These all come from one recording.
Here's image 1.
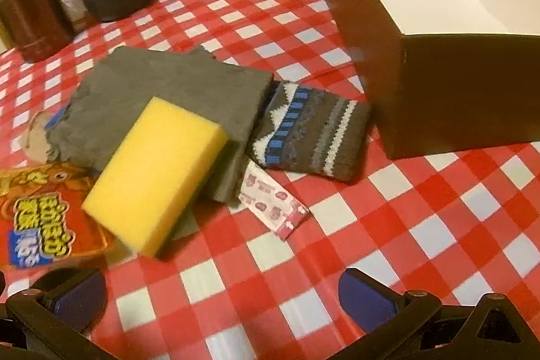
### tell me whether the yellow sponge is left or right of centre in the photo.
left

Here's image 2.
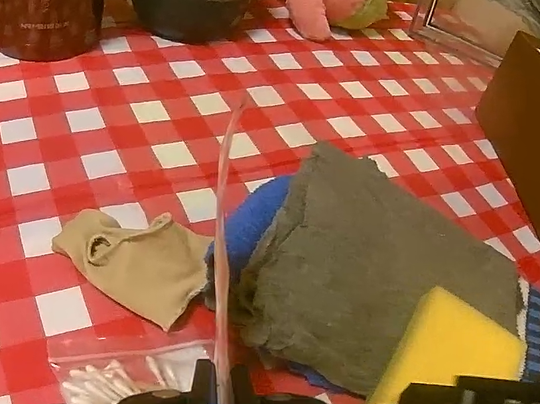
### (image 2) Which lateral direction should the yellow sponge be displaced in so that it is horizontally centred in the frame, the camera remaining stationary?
left

